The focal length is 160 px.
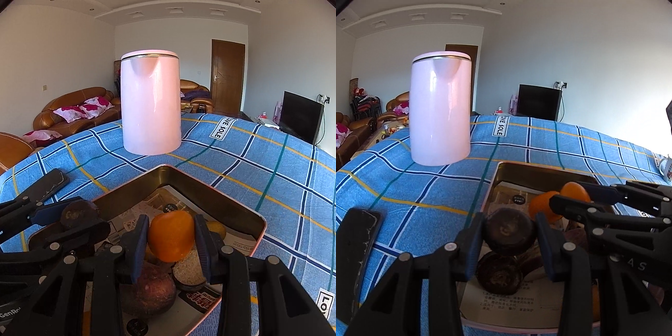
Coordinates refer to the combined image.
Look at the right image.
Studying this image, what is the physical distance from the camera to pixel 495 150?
36.9cm

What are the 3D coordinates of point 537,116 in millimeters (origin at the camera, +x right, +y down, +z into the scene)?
(398, -635, 1826)

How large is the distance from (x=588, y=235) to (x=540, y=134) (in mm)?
363

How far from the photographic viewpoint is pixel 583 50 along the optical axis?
1.18 m

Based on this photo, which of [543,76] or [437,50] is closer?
[543,76]

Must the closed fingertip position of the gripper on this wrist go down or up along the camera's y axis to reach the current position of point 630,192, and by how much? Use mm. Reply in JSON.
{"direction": "up", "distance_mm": 19}

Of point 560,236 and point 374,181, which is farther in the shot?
point 374,181

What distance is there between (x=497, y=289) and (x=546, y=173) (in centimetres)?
16.8

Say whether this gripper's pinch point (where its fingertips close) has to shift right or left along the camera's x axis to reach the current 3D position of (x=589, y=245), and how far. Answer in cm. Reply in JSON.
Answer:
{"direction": "right", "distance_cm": 4.6}

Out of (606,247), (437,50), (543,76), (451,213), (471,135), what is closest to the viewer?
(606,247)

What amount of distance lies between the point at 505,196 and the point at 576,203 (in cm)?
12.0

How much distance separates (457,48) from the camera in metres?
3.15

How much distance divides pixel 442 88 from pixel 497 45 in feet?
11.48

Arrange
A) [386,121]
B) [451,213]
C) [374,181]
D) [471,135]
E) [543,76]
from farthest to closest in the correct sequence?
[386,121] > [543,76] > [471,135] > [374,181] > [451,213]

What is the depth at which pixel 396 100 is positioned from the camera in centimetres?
271.3

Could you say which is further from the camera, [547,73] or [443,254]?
[547,73]

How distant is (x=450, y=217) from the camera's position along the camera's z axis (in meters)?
0.18

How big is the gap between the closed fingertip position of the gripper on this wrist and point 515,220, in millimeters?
25

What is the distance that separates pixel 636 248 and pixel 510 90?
9.369ft

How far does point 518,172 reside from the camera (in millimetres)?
231

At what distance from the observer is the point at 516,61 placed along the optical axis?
7.324 ft

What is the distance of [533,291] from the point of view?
108mm

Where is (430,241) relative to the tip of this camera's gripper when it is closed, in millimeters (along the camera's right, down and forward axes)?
(-84, 35, 14)

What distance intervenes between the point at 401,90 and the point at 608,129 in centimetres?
418.4

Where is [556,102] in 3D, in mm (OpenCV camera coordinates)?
(545, -701, 1509)

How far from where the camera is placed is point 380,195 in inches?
7.52

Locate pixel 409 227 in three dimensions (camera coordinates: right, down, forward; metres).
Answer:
(-0.112, 0.068, 0.153)
